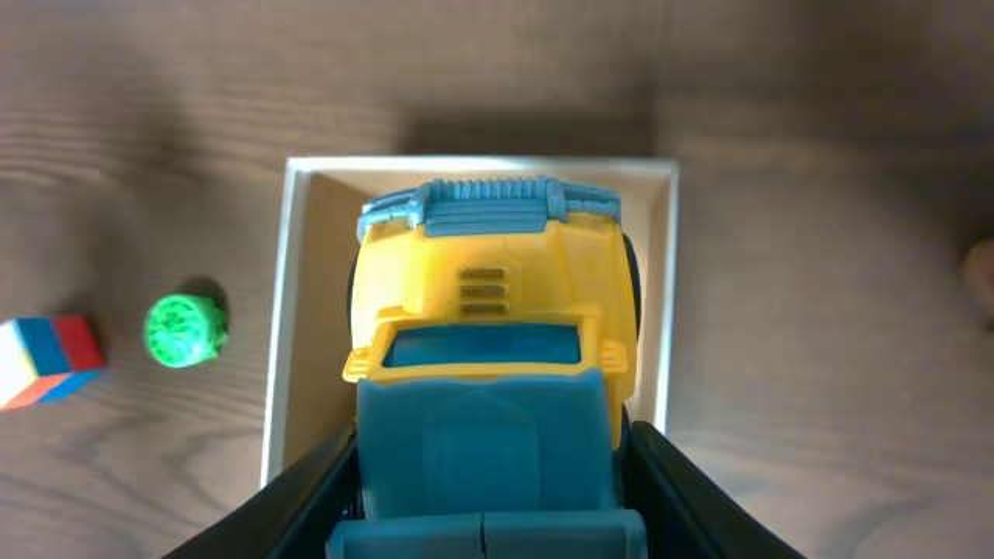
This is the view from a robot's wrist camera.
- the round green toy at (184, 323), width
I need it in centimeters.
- ~5.4 cm.
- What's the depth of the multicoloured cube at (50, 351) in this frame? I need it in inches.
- ~14.5 in.
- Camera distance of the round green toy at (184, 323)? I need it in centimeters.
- ~35.4 cm.
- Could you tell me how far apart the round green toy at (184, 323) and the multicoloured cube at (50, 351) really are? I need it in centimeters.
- ~11.2 cm.
